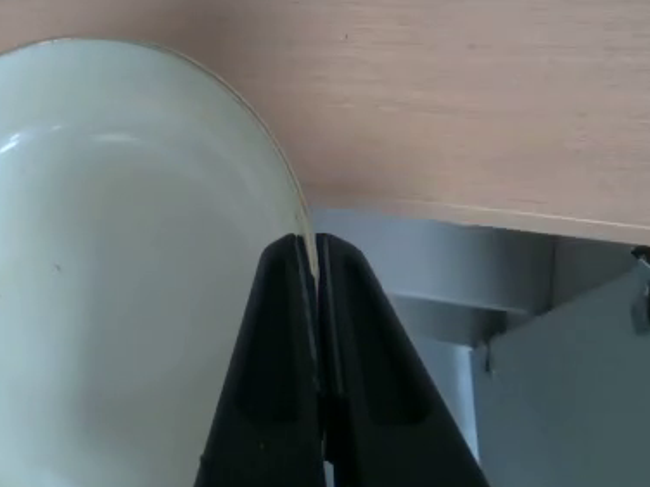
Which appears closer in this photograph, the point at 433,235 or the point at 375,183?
the point at 375,183

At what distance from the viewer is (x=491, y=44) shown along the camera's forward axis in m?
0.228

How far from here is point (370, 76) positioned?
0.228m

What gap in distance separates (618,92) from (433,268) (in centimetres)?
36.7

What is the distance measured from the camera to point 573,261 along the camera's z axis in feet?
1.595

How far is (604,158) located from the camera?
21.3 cm

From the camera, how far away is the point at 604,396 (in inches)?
15.39

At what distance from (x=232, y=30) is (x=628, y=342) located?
0.977ft

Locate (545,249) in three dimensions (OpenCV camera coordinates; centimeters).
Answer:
(20.8, 0.7, 56.4)

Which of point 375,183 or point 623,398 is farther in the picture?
point 623,398

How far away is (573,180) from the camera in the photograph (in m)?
0.212

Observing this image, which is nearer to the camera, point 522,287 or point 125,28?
point 125,28

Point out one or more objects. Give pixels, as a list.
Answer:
- smaller bowl (47, 303)

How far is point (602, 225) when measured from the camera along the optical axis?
8.26 inches

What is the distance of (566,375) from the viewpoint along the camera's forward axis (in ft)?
1.490

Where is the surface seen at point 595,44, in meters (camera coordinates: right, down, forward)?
(0.100, -0.075, 0.226)

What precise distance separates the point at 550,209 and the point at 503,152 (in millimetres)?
26

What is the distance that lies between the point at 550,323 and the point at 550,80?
12.48 inches
